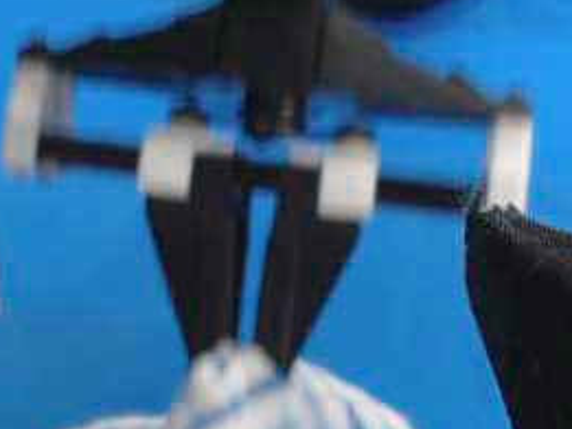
Along the camera's viewing axis, the point at [12, 377] is 52 cm out.
The distance separating the point at [73, 416] and the point at [481, 305] is roughly 37 cm.
The distance separating the point at [12, 377] and the point at [128, 106] is roughly 18 cm.
Of the point at [128, 106] and the point at [419, 333], the one in front from the camera's view is the point at [419, 333].
Taking depth into account, the point at [182, 268] and the point at [101, 375] are 18 cm apart.
The point at [481, 305] is at a depth of 16 cm.
